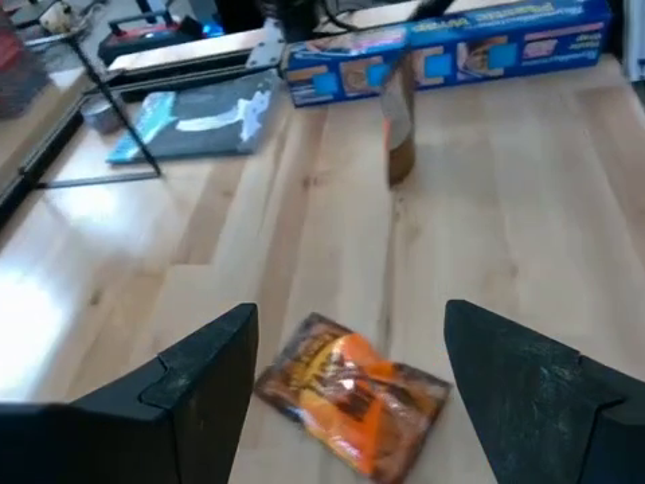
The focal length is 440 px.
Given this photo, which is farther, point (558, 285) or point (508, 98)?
point (508, 98)

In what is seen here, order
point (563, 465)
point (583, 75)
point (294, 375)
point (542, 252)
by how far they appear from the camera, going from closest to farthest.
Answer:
1. point (563, 465)
2. point (294, 375)
3. point (542, 252)
4. point (583, 75)

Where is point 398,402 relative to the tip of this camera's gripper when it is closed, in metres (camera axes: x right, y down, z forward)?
(0.042, 0.082, 0.168)

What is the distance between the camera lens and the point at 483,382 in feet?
0.29

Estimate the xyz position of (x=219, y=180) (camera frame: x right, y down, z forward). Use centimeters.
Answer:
(-11.9, -7.1, 50.0)

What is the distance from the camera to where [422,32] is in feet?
1.63

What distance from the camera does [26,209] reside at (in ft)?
1.81

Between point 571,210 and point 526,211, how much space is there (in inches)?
1.37

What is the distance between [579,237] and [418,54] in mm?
270

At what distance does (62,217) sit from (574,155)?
0.57m

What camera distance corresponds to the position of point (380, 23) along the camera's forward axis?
1.950 feet

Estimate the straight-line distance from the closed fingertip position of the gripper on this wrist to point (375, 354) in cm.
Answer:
21.6

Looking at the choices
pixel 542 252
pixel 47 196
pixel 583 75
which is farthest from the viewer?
pixel 47 196

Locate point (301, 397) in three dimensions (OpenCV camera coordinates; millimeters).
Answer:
(-15, 108, 302)

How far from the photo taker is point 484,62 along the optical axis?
0.49m

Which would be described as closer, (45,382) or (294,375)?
(294,375)

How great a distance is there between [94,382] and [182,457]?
35.4 centimetres

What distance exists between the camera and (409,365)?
31.1 cm

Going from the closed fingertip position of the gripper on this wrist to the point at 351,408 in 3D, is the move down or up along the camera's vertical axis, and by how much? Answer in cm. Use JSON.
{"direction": "down", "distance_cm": 8.8}

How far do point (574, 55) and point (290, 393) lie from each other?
0.46 meters

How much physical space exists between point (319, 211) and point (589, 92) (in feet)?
1.01

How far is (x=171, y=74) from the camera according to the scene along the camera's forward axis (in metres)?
0.69

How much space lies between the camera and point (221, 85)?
62.8 centimetres

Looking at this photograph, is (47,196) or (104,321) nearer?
(104,321)

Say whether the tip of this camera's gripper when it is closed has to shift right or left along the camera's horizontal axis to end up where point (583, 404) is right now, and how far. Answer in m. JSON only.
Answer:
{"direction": "right", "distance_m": 0.030}

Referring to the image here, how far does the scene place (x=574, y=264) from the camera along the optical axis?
336 millimetres

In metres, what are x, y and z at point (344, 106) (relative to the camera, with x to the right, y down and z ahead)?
(0.027, -0.166, 0.539)
